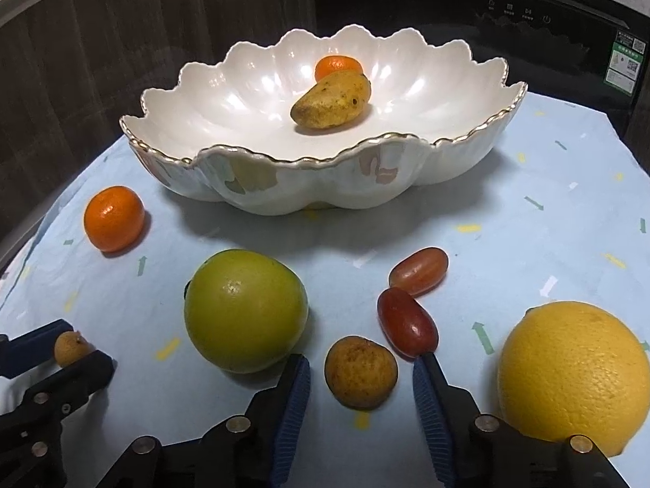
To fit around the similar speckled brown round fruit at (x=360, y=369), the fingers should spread 2.6 centimetres.
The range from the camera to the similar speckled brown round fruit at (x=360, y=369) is 10.6 centimetres.
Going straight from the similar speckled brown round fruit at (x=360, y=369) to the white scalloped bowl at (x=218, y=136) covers 23.3 centimetres.
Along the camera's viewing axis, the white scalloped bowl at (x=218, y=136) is 24.0 centimetres out.
